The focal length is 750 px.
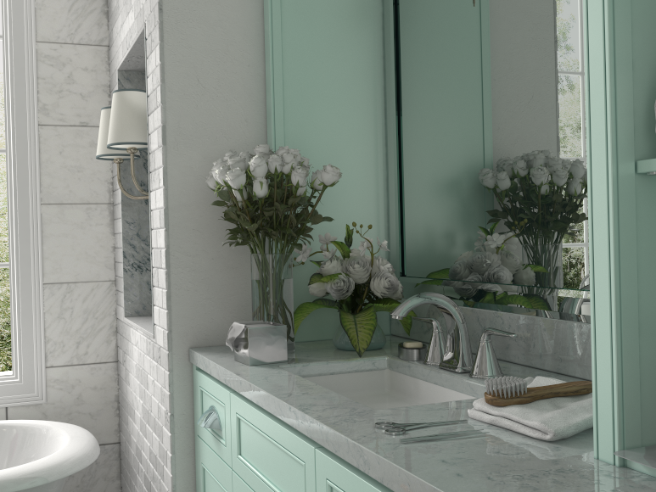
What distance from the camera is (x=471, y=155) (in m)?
2.22

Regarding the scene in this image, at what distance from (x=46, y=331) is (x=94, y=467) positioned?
2.25ft

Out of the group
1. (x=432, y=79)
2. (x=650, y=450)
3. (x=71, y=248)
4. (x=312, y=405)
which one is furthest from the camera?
(x=71, y=248)

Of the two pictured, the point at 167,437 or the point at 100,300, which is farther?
the point at 100,300

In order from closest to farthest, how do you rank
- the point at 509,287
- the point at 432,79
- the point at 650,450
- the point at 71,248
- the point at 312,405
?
1. the point at 650,450
2. the point at 312,405
3. the point at 509,287
4. the point at 432,79
5. the point at 71,248

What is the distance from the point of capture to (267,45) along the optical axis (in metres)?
2.51

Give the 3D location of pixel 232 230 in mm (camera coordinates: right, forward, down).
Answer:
(-297, 2313, -49)

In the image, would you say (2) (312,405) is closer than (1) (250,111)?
Yes

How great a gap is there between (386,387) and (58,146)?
6.74 ft

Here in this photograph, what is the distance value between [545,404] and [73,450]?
6.02 feet

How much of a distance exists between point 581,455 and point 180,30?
183 cm

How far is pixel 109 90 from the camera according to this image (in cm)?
351

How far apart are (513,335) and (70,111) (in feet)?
8.13

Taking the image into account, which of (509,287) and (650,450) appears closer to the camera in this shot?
(650,450)

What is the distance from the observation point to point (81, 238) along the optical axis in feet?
11.3

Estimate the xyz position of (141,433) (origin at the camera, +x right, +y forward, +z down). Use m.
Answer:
(-0.74, 2.96, 0.75)

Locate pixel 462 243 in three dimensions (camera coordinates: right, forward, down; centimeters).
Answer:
(40, 227, -1)

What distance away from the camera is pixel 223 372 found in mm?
2056

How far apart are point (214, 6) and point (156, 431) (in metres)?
1.48

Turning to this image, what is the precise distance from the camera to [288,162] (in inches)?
86.9

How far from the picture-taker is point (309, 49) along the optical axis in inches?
100

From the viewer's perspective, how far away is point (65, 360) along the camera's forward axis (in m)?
3.43

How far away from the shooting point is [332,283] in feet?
7.40
